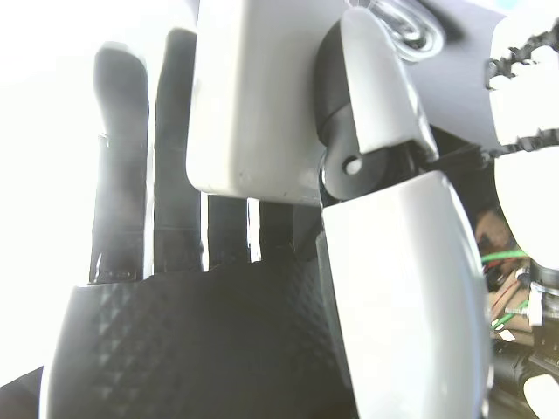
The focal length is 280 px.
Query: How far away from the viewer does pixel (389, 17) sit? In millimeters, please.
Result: It's roughly 292 millimeters from the lens.
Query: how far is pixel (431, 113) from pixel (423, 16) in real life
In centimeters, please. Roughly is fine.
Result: Somewhere around 33 centimeters.
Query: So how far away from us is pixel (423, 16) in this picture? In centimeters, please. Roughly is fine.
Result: Maybe 28 centimeters.
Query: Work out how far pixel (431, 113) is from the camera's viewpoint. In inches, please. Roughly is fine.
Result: It's about 22 inches away.
